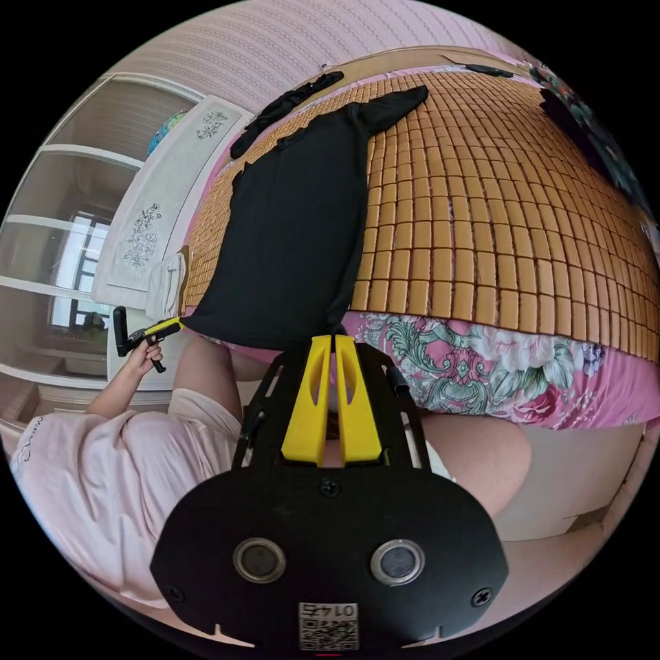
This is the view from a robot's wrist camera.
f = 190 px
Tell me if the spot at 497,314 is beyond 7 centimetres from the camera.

Yes

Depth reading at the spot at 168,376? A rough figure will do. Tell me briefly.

The depth is 110 centimetres.

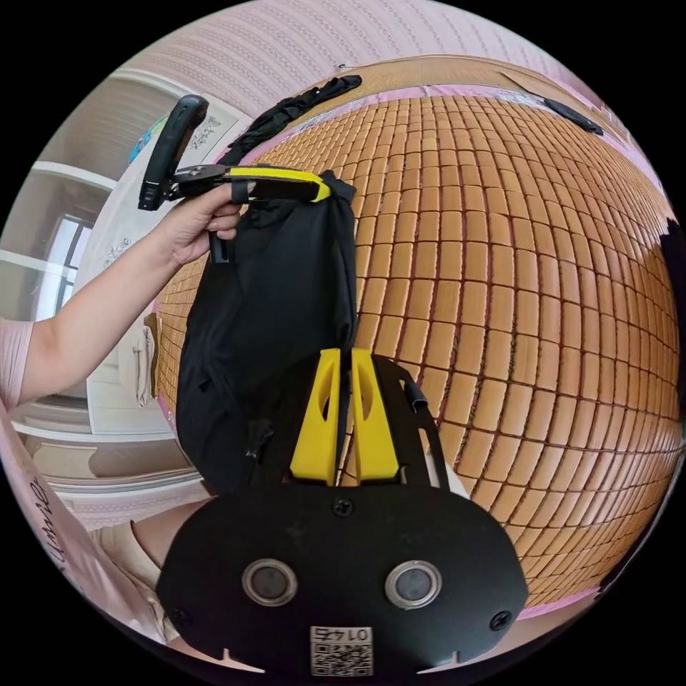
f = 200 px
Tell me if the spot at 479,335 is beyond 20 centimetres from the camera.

No

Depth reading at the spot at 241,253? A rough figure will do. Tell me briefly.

The depth is 31 centimetres.

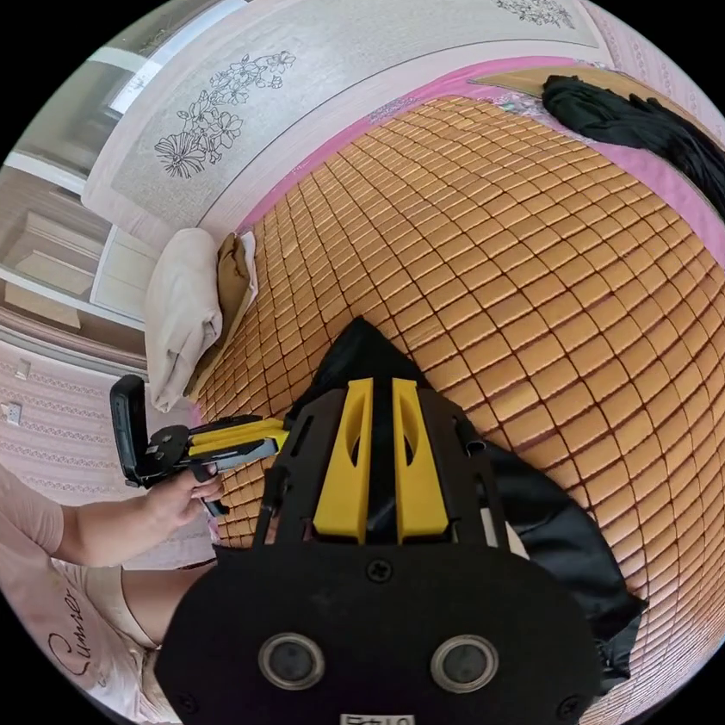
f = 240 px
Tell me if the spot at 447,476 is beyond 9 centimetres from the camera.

No

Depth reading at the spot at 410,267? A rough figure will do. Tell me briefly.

The depth is 23 centimetres.

